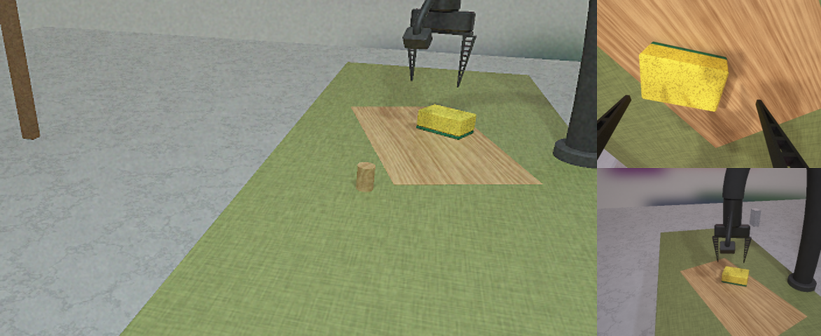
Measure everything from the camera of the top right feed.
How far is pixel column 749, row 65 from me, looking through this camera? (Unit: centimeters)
roughly 18.4 cm

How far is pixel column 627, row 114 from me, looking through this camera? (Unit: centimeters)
roughly 24.4 cm

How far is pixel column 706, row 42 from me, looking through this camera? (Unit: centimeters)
roughly 16.9 cm

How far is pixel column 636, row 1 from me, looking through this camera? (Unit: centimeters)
roughly 14.9 cm

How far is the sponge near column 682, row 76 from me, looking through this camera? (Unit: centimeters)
roughly 15.3 cm

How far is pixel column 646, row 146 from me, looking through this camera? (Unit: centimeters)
roughly 29.3 cm

